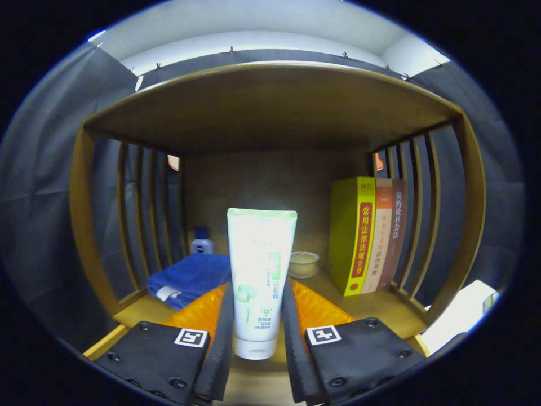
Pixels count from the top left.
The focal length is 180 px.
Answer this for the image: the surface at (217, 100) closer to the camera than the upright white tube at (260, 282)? No
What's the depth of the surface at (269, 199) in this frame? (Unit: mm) 486mm
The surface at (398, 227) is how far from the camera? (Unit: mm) 320mm
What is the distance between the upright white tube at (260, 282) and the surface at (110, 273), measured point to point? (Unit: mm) 1074mm
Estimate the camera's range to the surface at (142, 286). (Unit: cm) 30.6cm
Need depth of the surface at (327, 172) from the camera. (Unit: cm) 47.1cm
